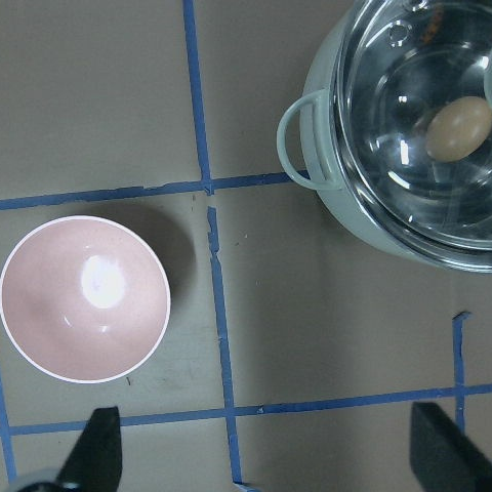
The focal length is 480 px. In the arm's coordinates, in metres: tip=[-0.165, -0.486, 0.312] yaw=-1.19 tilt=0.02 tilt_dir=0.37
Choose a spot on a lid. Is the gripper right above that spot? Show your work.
Lid: at (446, 159)
Spot straight below the gripper: (240, 275)
Offset right in the image ≈ 0.177 m
Offset up in the image ≈ 0.106 m
Image right, in the arm's axes = (cos(yaw), sin(yaw)) = (cos(-1.19), sin(-1.19)) = (0.372, -0.928)
Image up, in the arm's axes = (-sin(yaw), cos(yaw)) = (0.928, 0.372)
Move = offset right × image right + offset up × image up = 0.177 × (0.372, -0.928) + 0.106 × (0.928, 0.372) = (0.164, -0.125) m
Target = tip + move = (-0.165, -0.486) + (0.164, -0.125) = (-0.001, -0.611) m
Length of the move = √(0.164² + (-0.125)²) = 0.206 m
Lined up (within 0.02 m)? 0.206 ≥ 0.02, so no
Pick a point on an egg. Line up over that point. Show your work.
Egg: at (460, 127)
Spot straight below the gripper: (240, 275)
Offset right in the image ≈ 0.178 m
Offset up in the image ≈ 0.129 m
Image right, in the arm's axes = (cos(yaw), sin(yaw)) = (cos(-1.19), sin(-1.19)) = (0.372, -0.928)
Image up, in the arm's axes = (-sin(yaw), cos(yaw)) = (0.928, 0.372)
Move = offset right × image right + offset up × image up = 0.178 × (0.372, -0.928) + 0.129 × (0.928, 0.372) = (0.186, -0.117) m
Target = tip + move = (-0.165, -0.486) + (0.186, -0.117) = (0.021, -0.603) m
Length of the move = √(0.186² + (-0.117)²) = 0.220 m
Lined up before moving (within 0.02 m)? 0.220 ≥ 0.02, so no
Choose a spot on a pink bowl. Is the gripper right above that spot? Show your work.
Pink bowl: at (84, 291)
Spot straight below the gripper: (240, 275)
Offset right in the image ≈ -0.154 m
Offset up in the image ≈ -0.011 m
Image right, in the arm's axes = (cos(yaw), sin(yaw)) = (cos(-1.19), sin(-1.19)) = (0.372, -0.928)
Image up, in the arm's axes = (-sin(yaw), cos(yaw)) = (0.928, 0.372)
Move = offset right × image right + offset up × image up = -0.154 × (0.372, -0.928) + (-0.011) × (0.928, 0.372) = (-0.067, 0.139) m
Target = tip + move = (-0.165, -0.486) + (-0.067, 0.139) = (-0.232, -0.347) m
Length of the move = √((-0.067)² + 0.139²) = 0.154 m
Lined up (within 0.02 m)? 0.154 ≥ 0.02, so no
